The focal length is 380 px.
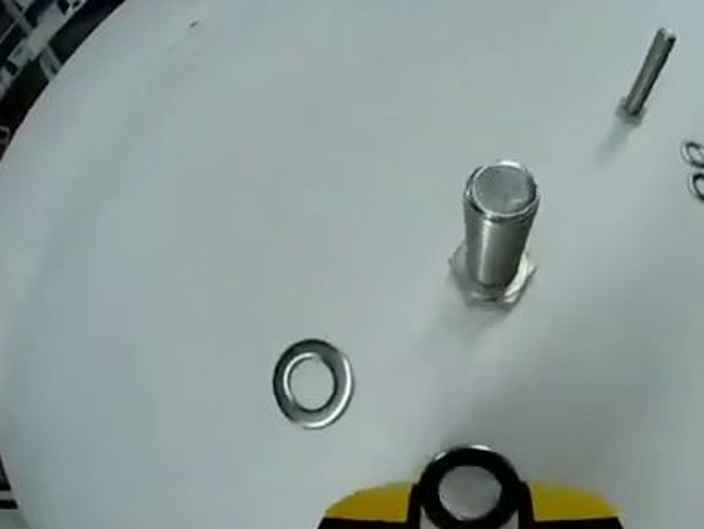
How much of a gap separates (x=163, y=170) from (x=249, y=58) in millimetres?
108

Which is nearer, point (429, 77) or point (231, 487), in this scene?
point (231, 487)

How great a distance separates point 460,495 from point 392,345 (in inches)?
2.69

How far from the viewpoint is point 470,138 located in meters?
0.180

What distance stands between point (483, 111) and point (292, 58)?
150 mm

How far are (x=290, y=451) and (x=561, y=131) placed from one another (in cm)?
20.4

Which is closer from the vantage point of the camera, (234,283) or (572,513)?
(572,513)

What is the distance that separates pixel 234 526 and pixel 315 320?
11.1 cm

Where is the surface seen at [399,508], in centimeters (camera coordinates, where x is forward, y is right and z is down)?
(8.2, 0.9, 6.2)

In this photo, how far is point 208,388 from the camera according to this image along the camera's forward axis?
0.176 meters

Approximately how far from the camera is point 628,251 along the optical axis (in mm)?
137

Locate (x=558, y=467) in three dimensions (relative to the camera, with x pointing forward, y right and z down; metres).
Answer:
(0.117, 0.077, 0.080)

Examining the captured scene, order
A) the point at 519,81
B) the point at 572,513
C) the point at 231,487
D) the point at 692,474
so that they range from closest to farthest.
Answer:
1. the point at 572,513
2. the point at 692,474
3. the point at 231,487
4. the point at 519,81

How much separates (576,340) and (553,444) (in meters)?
0.044

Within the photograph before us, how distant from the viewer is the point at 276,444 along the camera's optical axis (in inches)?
6.13

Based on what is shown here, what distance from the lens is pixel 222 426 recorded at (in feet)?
0.547

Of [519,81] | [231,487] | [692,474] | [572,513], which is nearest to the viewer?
[572,513]

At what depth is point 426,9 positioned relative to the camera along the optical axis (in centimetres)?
23.5

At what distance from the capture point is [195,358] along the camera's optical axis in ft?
0.603

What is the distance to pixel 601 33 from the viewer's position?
18.9 centimetres

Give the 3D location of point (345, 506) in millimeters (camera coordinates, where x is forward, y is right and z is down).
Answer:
(85, -5, 62)

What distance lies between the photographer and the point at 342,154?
0.198 meters

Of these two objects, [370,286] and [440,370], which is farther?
[370,286]
